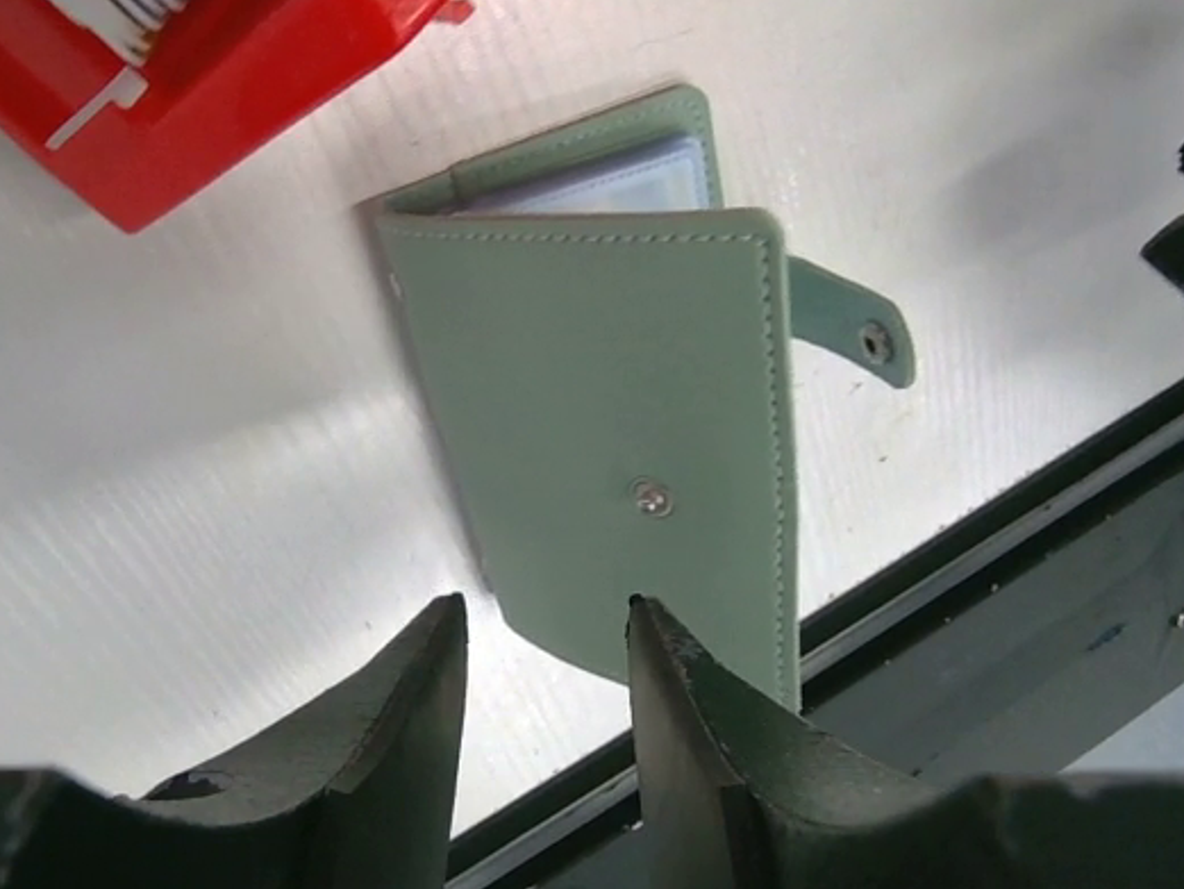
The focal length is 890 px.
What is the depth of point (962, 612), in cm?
31.1
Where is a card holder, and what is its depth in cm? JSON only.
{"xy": [603, 355], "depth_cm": 15.4}
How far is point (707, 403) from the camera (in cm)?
14.5
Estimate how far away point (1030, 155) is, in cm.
22.5
